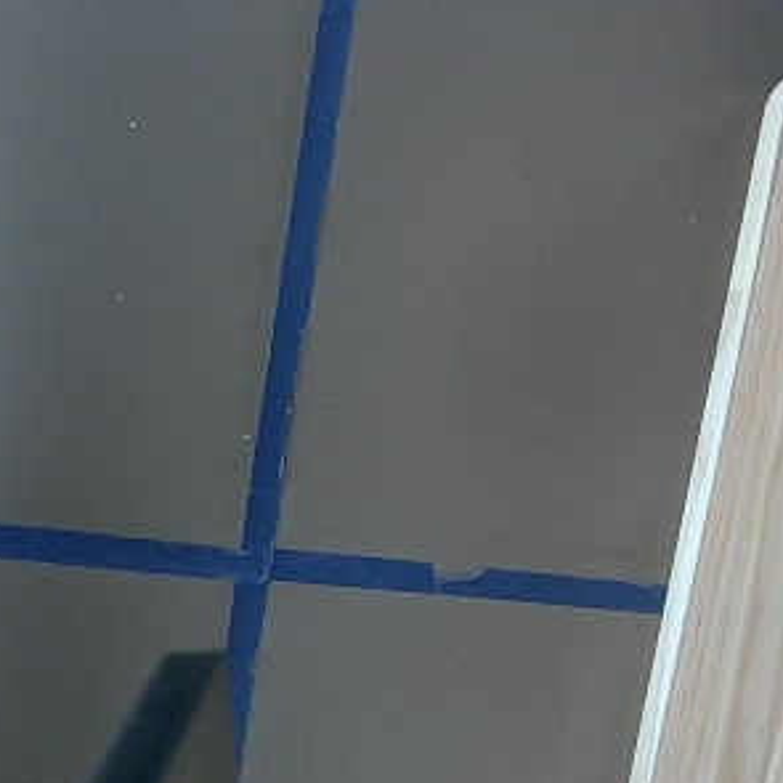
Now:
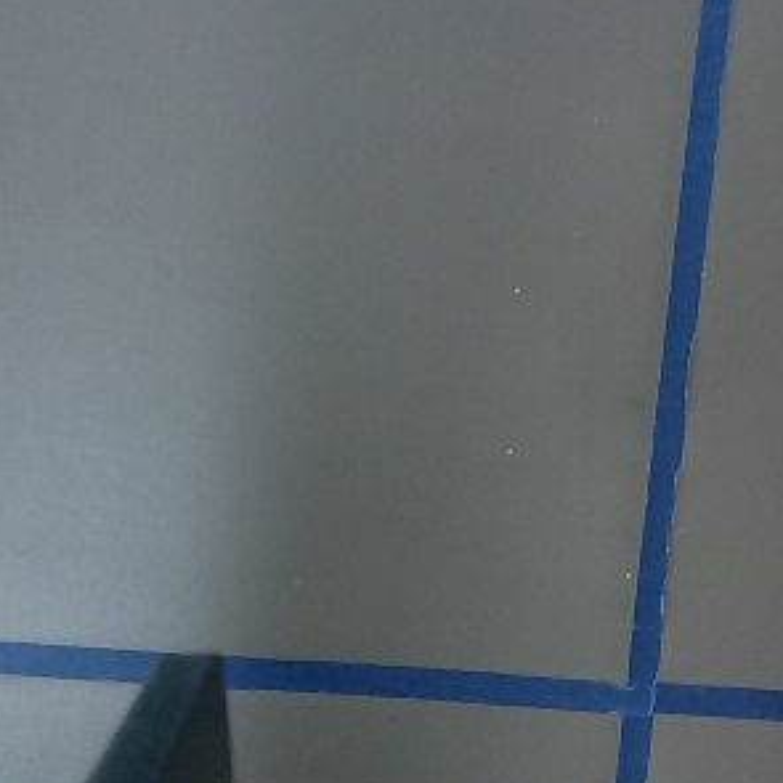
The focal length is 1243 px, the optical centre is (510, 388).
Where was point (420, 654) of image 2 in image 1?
[14, 510]
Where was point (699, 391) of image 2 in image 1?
[329, 247]
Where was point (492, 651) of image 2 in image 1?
[95, 510]
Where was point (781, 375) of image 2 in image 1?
[416, 236]
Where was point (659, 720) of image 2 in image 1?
[274, 587]
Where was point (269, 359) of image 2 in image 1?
out of view
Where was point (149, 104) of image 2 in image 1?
out of view
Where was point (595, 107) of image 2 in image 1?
out of view
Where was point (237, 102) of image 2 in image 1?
out of view
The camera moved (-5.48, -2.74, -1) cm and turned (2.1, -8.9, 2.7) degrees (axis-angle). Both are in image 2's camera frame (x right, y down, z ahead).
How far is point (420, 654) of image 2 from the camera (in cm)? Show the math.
Same point in image 1: (14, 510)
Lens distortion: small
Corrected for the turn = (14, 510) rotated by (-2.1, 8.9, -2.7) degrees = (232, 567)
Parallax in x = 232 - 420 = -188 px
Pixels from centre = 232 - 510 = -278 px
Depth = (focal length · move right - pixels from centre · move ahead) / parallax = (1243 · (-5.48) - (-278) · (-1)) / (-188) = (-6811.64 - 278) / (-188) = -7089.64 / (-188) = 37.7 cm
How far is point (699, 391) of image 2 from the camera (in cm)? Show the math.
Same point in image 1: (329, 247)
Lens distortion: small
Corrected for the turn = (329, 247) rotated by (-2.1, 8.9, -2.7) degrees = (518, 298)
Parallax in x = 518 - 699 = -181 px
Pixels from centre = 518 - 510 = 8 px
Depth = (focal length · move right - pixels from centre · move ahead) / parallax = (1243 · (-5.48) - 8 · (-1)) / (-181) = (-6811.64 - (-8)) / (-181) = -6803.64 / (-181) = 37.6 cm
